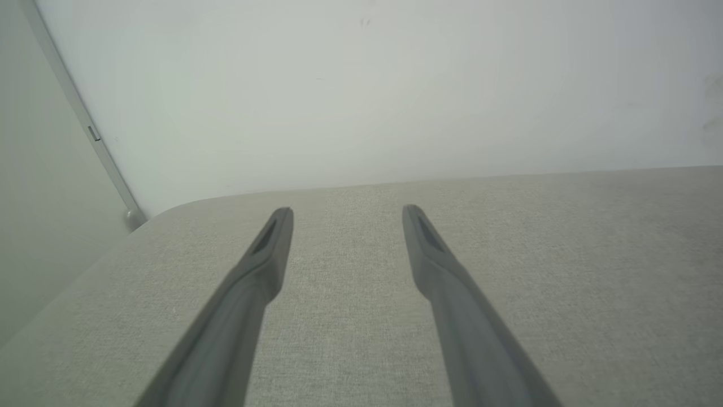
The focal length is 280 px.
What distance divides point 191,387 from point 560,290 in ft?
0.916

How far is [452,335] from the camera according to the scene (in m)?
0.064

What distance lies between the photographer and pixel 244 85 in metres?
0.579

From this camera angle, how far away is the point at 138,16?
1.716ft

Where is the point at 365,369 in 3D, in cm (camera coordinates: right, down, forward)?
(0.2, 12.7, 19.7)

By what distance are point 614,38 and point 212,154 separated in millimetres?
878

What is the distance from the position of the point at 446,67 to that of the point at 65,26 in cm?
79.6

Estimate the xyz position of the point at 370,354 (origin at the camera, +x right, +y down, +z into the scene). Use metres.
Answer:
(0.006, 0.121, 0.206)

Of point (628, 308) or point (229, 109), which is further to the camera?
point (229, 109)

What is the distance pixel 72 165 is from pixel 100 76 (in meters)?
0.208

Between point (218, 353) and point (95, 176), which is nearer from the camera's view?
point (218, 353)

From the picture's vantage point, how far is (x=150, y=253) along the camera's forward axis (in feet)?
1.168

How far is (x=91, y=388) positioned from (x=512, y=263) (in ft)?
1.238

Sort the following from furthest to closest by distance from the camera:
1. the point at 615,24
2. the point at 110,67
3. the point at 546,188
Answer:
the point at 110,67, the point at 615,24, the point at 546,188

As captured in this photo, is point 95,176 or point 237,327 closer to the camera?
point 237,327

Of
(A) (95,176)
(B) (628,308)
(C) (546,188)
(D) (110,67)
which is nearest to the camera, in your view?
(B) (628,308)

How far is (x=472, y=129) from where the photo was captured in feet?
1.956

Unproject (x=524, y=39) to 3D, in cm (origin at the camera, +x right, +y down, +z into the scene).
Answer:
(30.7, -29.2, 51.1)

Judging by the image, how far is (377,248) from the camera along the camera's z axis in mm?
308

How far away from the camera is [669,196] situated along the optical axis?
0.346 meters

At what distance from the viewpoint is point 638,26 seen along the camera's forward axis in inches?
19.13

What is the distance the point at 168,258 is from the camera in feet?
1.101

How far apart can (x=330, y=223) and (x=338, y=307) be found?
0.455 feet
